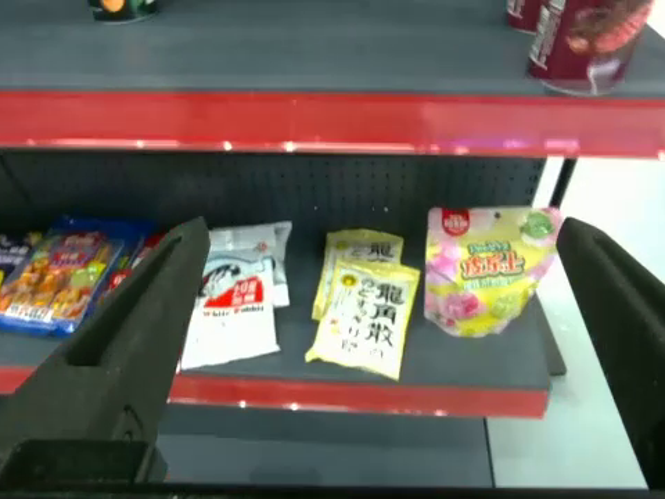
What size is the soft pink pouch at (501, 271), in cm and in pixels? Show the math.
Actual size ≈ 16.3 cm
Endpoints: (426, 268), (545, 274)
Size in pixels = √((545 − 426)² + (274 − 268)²) = 119 px
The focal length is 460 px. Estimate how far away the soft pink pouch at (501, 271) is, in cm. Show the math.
Depth = focal length × actual size / size in pixels = 460 × 16.3 / 119 = 63.0 cm
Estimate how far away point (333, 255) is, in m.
0.764
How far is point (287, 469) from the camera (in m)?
0.946
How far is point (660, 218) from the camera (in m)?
1.591
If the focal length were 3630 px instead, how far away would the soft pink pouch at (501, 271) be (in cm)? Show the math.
Depth = focal length × actual size / size in pixels = 3630 × 16.3 / 119 = 497.2 cm
